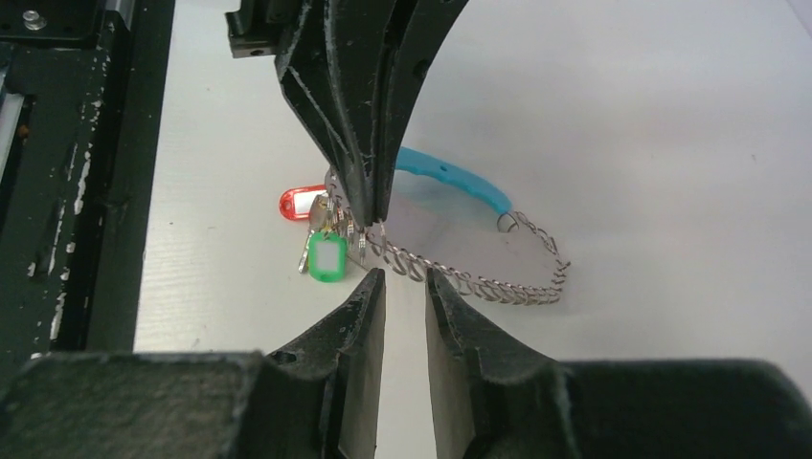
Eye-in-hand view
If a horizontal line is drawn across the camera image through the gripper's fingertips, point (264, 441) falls below it.
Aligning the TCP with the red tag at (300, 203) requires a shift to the left.
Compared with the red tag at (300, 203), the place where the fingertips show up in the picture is lower.
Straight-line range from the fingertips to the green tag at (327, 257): 12 centimeters.
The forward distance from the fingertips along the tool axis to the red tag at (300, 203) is 11 centimeters.
